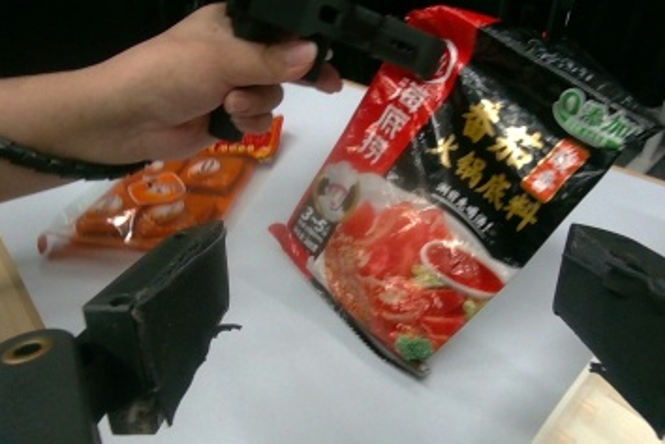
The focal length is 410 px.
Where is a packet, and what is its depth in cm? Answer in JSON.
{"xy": [474, 151], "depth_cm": 23.2}
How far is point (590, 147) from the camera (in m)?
0.199
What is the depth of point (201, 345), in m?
0.082
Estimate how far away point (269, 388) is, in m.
0.264
